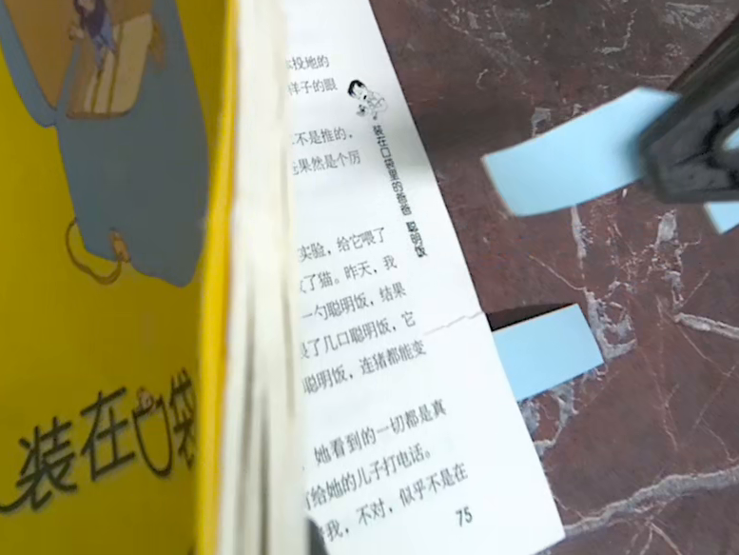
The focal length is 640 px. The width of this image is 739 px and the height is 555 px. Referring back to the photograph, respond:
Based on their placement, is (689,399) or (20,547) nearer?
(20,547)

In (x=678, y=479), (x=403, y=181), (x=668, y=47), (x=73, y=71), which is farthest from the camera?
(x=668, y=47)

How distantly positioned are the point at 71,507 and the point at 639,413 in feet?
0.61

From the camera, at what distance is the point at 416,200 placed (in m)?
0.21

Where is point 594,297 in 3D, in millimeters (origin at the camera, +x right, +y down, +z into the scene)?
(75, 4, 244)

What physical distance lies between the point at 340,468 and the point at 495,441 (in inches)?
2.00

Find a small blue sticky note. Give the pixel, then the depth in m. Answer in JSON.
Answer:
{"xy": [567, 172], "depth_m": 0.161}

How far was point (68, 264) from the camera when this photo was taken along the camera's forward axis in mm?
122

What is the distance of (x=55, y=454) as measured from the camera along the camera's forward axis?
126mm

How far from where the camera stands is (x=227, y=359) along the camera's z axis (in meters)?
0.07

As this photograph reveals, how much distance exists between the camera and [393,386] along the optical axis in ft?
0.62

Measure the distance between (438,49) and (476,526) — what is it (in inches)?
5.83

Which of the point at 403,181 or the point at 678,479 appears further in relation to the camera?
the point at 678,479

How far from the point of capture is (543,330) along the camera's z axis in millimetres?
228

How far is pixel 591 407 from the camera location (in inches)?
9.15

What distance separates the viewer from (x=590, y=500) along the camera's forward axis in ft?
0.74

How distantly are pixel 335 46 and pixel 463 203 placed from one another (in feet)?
0.22

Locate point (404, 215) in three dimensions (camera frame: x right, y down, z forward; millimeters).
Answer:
(9, -19, 203)
